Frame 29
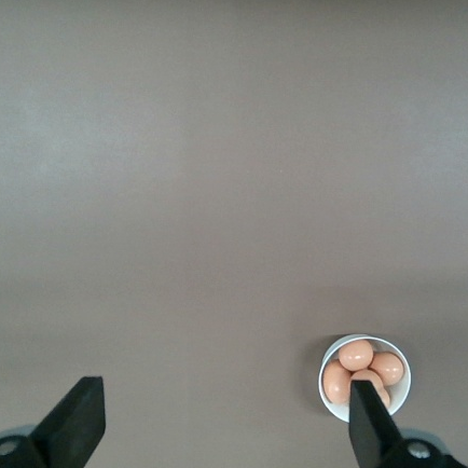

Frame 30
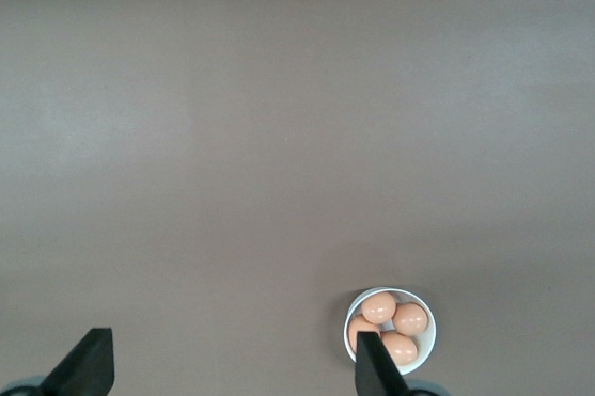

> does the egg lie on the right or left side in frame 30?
right
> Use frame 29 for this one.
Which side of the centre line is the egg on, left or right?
right
